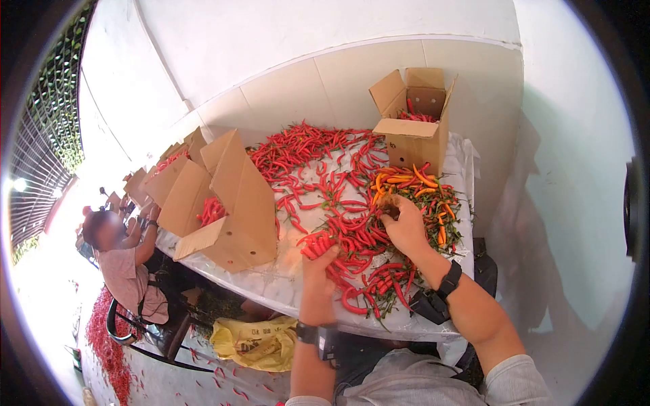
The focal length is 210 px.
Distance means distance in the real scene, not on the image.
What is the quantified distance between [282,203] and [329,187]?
15.5 centimetres

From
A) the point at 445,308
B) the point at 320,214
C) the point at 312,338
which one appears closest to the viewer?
the point at 445,308

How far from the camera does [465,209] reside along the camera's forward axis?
426 mm

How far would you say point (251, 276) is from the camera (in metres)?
0.493

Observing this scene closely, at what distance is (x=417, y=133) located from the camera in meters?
0.372

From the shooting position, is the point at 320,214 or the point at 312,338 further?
the point at 320,214

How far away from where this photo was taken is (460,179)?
0.495 metres

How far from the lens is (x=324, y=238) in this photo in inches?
14.59

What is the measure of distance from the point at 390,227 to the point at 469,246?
20.5 centimetres

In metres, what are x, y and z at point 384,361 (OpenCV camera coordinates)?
(0.143, 0.357, 0.379)

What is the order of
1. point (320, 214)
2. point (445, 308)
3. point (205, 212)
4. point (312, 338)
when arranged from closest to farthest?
point (445, 308), point (312, 338), point (205, 212), point (320, 214)

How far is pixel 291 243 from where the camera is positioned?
525 mm

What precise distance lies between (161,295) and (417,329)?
3.803 ft

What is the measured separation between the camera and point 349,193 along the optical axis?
586 millimetres

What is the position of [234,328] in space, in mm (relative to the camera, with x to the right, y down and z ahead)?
(-442, 588, 838)

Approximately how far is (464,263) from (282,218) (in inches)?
19.32

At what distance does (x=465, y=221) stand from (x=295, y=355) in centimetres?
46.2

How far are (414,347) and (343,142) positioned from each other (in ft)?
2.384

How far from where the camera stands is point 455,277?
266mm

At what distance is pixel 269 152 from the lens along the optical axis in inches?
34.25

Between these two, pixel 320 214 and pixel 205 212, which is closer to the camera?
pixel 205 212

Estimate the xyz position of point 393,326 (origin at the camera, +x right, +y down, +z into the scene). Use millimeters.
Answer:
(126, 211, 319)
